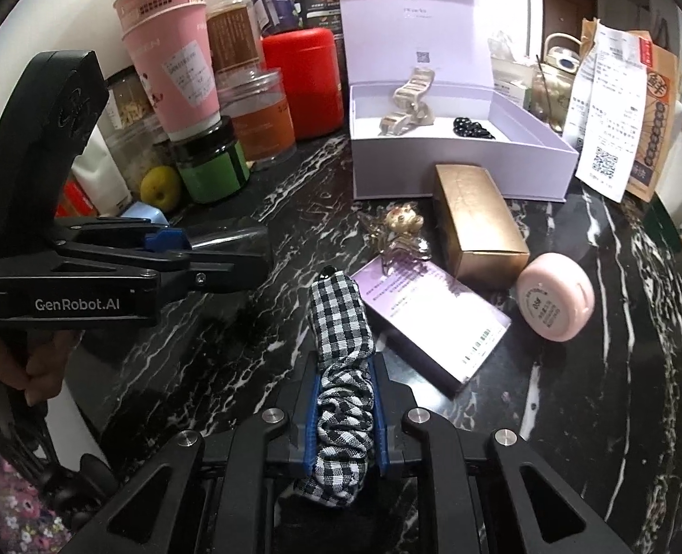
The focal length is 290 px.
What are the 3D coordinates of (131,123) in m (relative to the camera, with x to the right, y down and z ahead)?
(-0.266, -0.197, 0.252)

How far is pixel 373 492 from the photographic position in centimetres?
10.6

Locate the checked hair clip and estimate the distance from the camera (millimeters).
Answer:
(340, 338), 101 millimeters

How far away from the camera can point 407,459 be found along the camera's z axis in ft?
0.207

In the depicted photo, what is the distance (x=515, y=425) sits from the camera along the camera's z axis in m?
0.115

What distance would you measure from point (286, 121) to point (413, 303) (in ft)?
0.858

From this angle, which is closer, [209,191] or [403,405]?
[403,405]

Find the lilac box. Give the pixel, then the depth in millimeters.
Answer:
[414, 164], 219 millimeters

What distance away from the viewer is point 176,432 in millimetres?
132

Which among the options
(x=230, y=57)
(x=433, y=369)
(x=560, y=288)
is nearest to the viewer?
(x=560, y=288)

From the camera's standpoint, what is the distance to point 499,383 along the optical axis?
13.2 centimetres

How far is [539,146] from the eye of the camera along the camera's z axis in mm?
189

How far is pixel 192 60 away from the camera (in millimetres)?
175

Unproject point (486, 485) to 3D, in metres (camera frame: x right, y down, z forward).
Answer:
(0.038, 0.054, 0.053)

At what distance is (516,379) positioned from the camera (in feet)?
0.430

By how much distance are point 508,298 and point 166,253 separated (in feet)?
0.639

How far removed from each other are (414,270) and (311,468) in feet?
0.422

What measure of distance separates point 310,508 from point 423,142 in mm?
253

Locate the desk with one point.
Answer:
(607,338)
